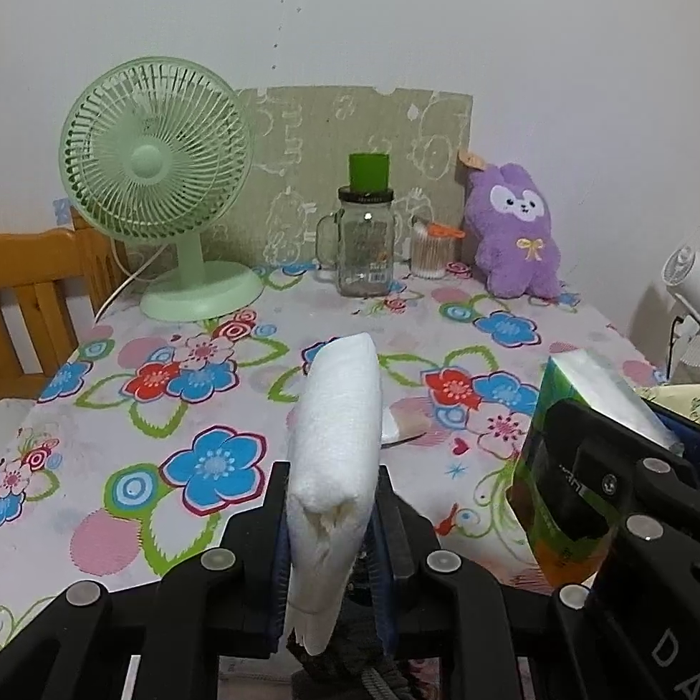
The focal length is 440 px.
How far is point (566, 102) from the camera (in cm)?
56.8
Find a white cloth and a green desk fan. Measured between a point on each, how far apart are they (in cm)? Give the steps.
White cloth: at (334, 444), depth ~ 9.5 cm
Green desk fan: at (155, 140), depth ~ 38.2 cm
Difference across the image ~ 29.8 cm
Depth difference = 38.2 - 9.5 = 28.7 cm
Straight-line distance = sqrt(difference across the image**2 + depth difference**2) = sqrt(29.8**2 + 28.7**2) = 41.4 cm
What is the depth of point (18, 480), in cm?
30.5
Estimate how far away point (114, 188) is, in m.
0.405
